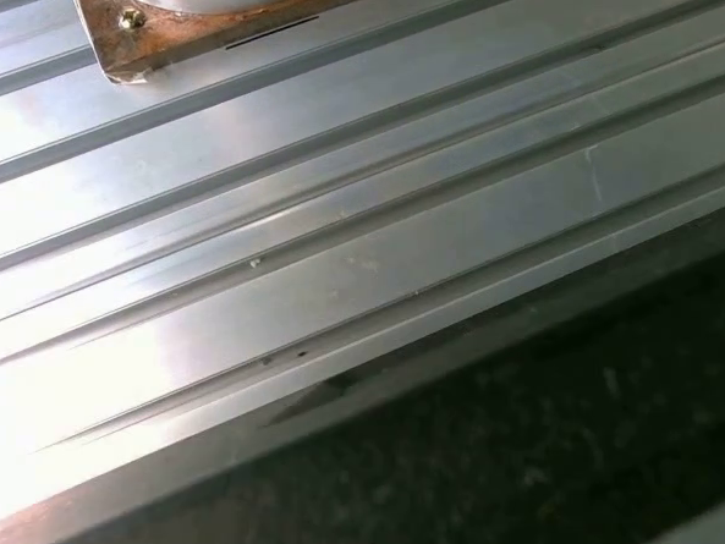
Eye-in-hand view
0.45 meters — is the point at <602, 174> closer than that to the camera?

yes

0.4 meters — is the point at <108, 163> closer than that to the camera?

yes

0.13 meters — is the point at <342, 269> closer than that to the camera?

no

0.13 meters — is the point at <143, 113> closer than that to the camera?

no

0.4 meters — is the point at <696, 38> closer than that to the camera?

yes

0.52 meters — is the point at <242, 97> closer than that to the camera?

yes

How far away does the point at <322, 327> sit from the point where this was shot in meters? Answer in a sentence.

The point at <322, 327> lies at roughly 0.203 meters from the camera.

